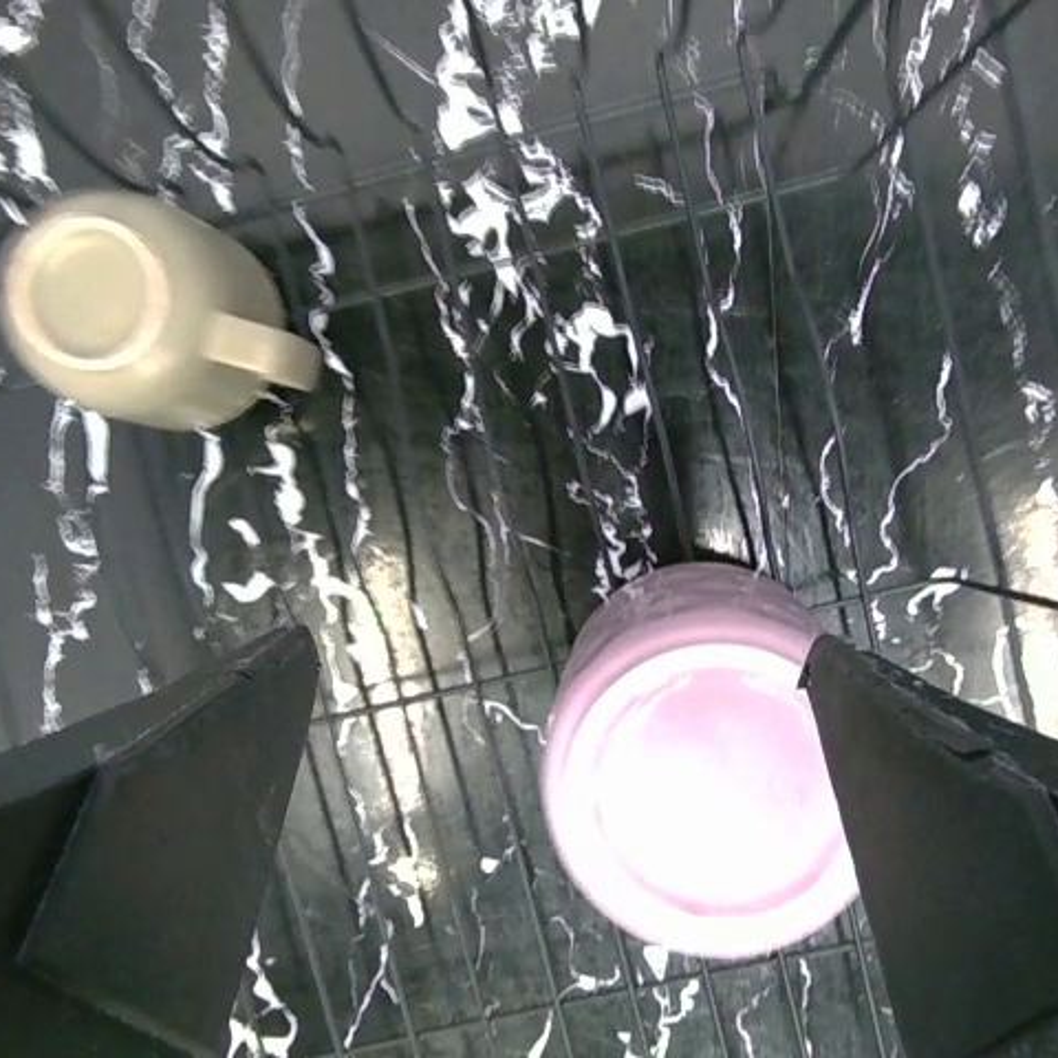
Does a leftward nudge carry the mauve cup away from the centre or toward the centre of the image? Toward the centre.
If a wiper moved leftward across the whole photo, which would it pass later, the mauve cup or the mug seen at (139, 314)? The mug.
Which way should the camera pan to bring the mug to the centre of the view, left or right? Left.
